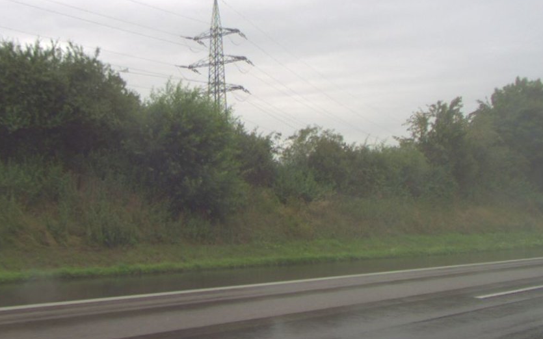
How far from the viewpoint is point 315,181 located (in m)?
31.7

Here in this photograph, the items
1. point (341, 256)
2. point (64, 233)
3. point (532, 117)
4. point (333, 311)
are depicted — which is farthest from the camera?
point (532, 117)

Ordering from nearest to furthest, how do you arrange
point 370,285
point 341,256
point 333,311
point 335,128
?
point 333,311 → point 370,285 → point 341,256 → point 335,128

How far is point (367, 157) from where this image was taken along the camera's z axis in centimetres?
3679

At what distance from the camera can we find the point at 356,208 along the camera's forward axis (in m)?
30.6

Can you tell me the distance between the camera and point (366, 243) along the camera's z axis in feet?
91.1

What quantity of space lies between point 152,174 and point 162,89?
399 cm

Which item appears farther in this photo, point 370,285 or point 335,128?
point 335,128

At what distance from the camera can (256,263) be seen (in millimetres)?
19276

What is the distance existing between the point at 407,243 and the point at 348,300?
19.4 meters

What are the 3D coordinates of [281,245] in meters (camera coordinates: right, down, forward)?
(0.31, 2.72, 24.07)

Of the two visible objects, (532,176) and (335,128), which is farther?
(532,176)

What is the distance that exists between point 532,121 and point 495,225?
1850 cm

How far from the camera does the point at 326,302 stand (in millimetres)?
10916

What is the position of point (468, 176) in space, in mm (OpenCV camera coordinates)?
(12369, 487, 44239)

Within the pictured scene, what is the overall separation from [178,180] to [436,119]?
25.1 m

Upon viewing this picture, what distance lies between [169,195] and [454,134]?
27.1 m

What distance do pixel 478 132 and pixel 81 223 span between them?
1216 inches

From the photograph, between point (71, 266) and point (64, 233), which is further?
point (64, 233)

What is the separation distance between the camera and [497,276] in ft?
53.3

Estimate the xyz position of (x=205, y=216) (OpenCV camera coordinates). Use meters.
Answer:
(-2.39, 1.63, 23.12)

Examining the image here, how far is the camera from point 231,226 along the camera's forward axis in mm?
23555

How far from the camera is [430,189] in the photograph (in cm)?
3936
